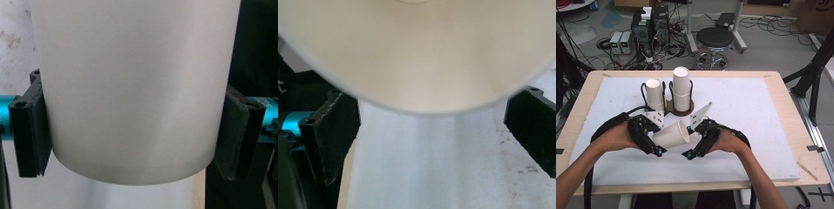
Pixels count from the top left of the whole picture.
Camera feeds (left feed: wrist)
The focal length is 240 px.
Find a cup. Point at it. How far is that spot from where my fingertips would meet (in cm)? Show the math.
Where the fingertips would meet: at (124, 96), depth ≈ 11.4 cm
Cup: at (134, 59), depth ≈ 6.1 cm
Forward = object depth − fingertip depth = 6.1 − 11.4 = -5.3 cm
Right of the fingertips ≈ -0.2 cm
Down from the fingertips ≈ -1.3 cm
Straight-line distance = √(forward² + right² + down²) = √((-5.3)² + (-0.2)² + (-1.3)²) = 5.5 cm
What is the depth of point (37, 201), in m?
0.192
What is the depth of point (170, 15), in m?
0.057
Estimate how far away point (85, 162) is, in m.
0.075
